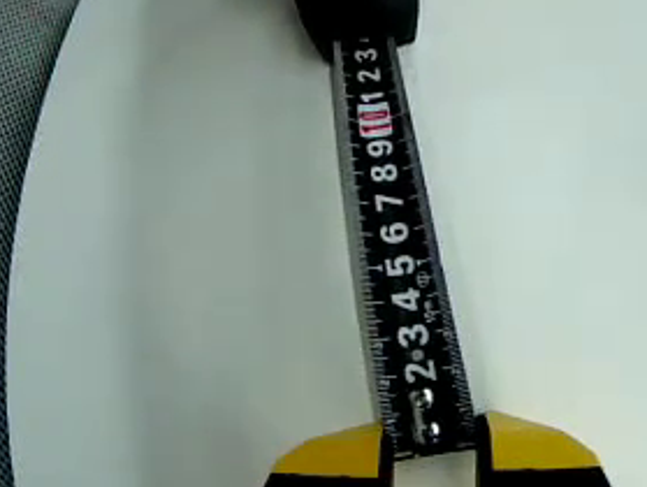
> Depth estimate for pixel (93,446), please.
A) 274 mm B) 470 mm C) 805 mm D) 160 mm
D
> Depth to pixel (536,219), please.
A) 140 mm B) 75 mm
A
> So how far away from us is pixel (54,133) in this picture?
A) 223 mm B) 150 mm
A
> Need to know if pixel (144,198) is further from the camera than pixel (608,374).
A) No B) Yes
B
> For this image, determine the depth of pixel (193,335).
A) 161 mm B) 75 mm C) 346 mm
A
